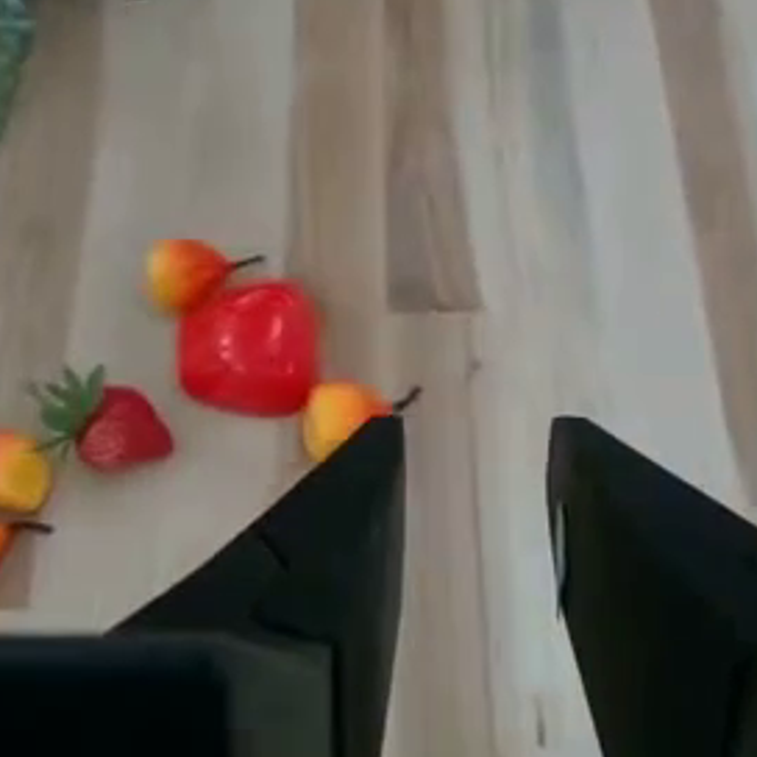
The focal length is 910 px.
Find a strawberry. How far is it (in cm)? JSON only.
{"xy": [98, 416], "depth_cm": 32.7}
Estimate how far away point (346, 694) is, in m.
0.063
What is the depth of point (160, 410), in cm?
35.7
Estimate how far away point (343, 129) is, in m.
0.417
